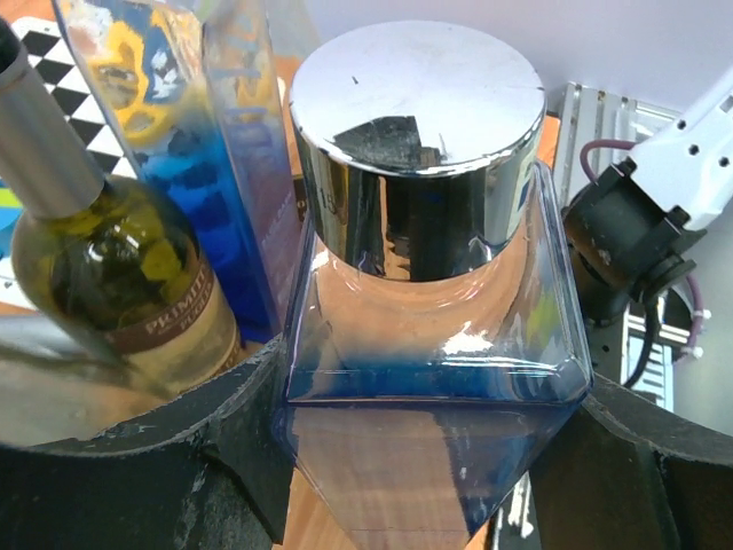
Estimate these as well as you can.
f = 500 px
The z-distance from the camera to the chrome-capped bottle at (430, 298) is 8.4cm.
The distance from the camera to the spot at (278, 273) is 34.1cm.
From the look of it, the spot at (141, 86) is 20.7cm from the camera.
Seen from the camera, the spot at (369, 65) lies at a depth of 7.6cm.
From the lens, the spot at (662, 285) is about 31.4cm away.
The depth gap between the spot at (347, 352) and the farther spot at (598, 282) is 28.5cm.
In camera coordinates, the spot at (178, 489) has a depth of 6.6cm.
